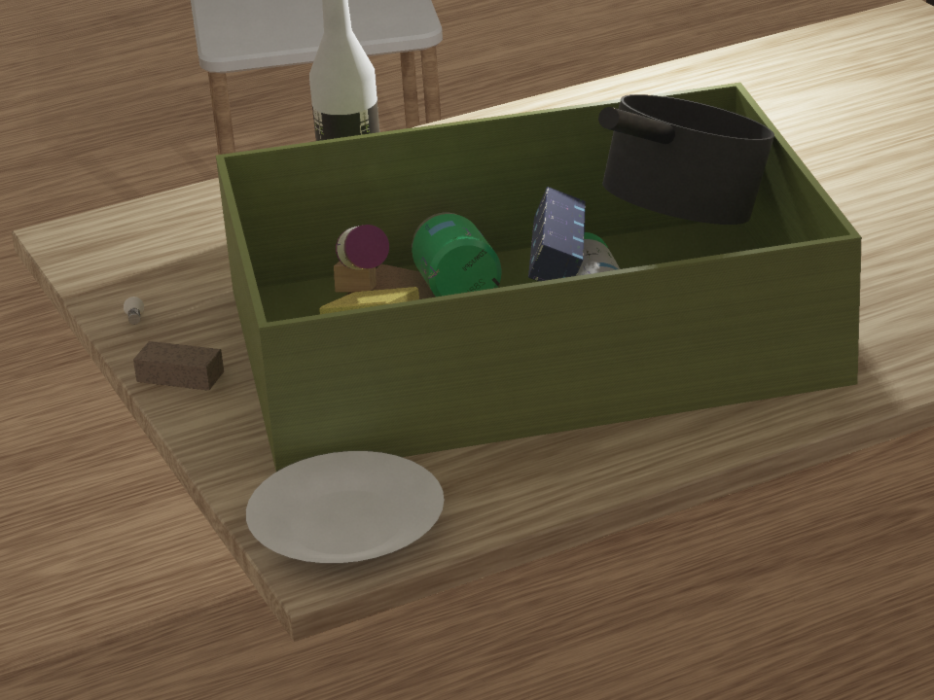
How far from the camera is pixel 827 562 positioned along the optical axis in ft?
11.245

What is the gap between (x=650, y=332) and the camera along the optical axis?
2.269 m

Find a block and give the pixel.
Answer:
[353,279]

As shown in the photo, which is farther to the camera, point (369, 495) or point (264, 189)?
point (264, 189)

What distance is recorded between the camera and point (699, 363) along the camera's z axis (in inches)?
90.47

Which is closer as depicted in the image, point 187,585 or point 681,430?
point 681,430

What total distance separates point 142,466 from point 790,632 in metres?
1.130

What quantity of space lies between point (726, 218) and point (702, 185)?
5.0 cm

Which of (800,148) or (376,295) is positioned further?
(800,148)

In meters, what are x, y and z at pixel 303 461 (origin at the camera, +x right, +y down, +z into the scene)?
(-0.160, 0.109, 2.244)

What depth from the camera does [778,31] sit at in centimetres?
519.1

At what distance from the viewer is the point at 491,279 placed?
2.476 meters

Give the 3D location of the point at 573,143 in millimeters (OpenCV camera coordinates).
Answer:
(120, -234, 2592)

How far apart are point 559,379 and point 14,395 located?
76.22 inches

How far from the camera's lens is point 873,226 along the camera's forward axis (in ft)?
8.686

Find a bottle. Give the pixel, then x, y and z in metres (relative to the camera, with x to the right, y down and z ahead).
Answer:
(362, 247), at (-0.110, -0.108, 2.406)

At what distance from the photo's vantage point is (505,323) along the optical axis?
7.319 feet

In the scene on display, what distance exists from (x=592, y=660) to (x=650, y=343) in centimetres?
108.0

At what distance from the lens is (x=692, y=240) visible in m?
2.637
